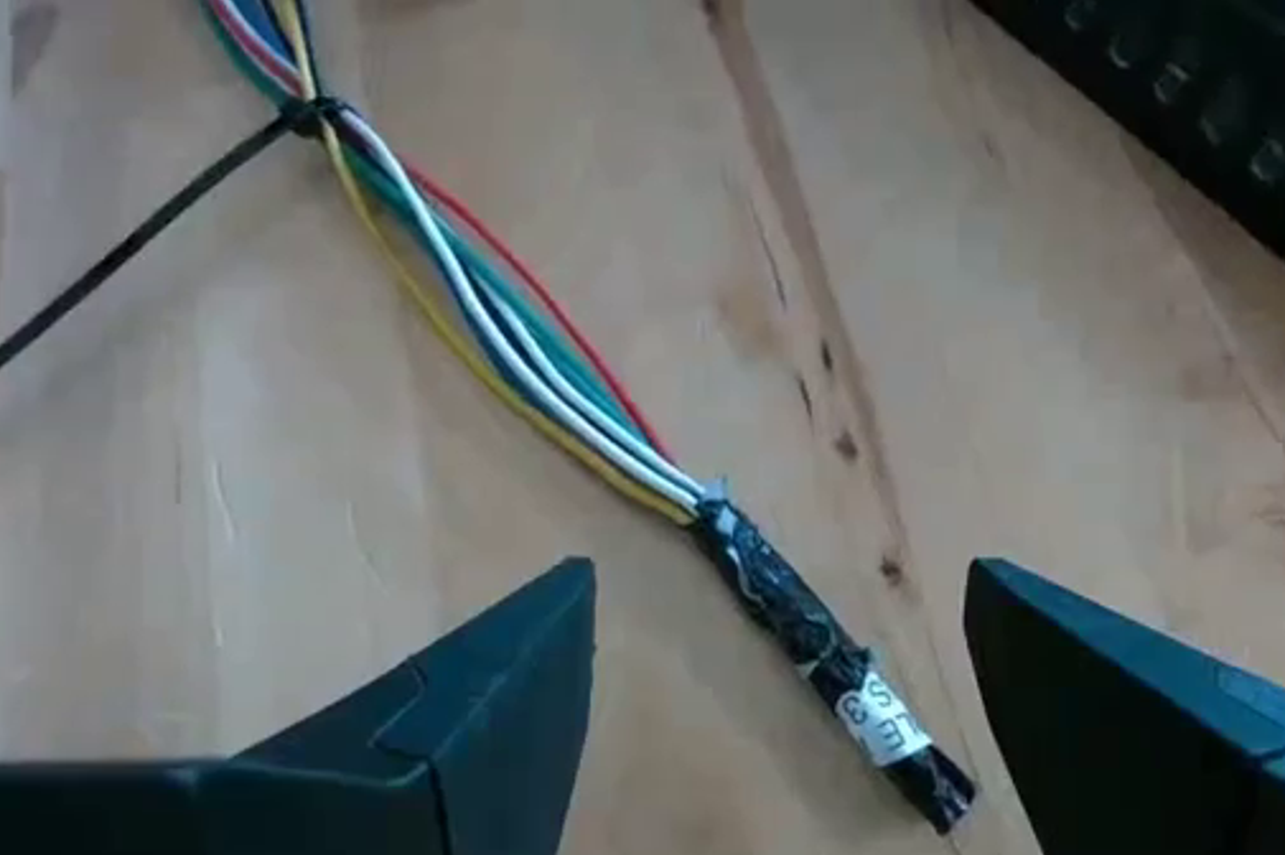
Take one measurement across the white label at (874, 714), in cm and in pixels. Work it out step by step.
Physical size ≈ 1.4 cm
Opposite edges: (855, 689), (906, 756)
Size in the image = sqrt((906 - 855)^2 + (756 - 689)^2) = 84 px
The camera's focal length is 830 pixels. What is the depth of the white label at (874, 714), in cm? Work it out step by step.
Distance = focal length * physical size / size in the image = 830 * 1.4 / 84 = 13.8 cm
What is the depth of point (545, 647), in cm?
7.9
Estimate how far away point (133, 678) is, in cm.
15.4
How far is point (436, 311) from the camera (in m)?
0.18
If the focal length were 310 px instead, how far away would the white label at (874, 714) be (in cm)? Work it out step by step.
Distance = focal length * physical size / size in the image = 310 * 1.4 / 84 = 5.2 cm
